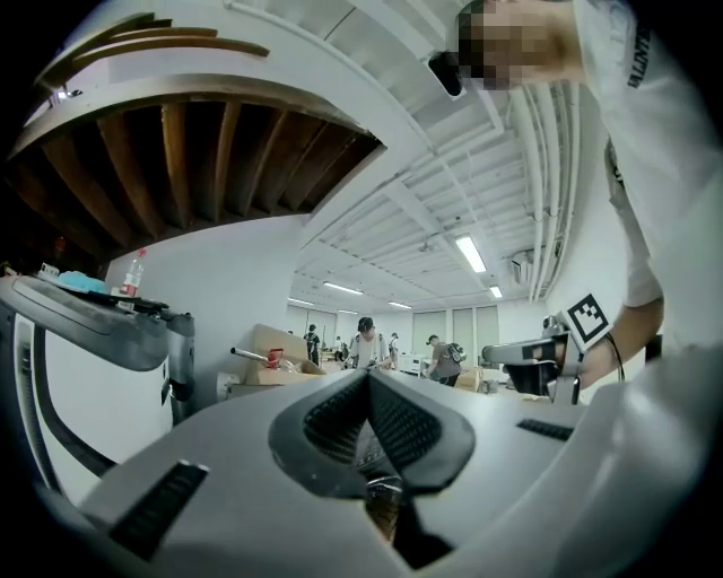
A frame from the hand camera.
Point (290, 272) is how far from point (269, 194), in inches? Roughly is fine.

33

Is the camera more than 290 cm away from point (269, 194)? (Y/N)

N.

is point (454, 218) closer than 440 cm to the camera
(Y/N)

Y.

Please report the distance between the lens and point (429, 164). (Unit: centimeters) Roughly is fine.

101

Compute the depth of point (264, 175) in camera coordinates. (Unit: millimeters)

1078

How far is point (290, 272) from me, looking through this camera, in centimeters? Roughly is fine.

181

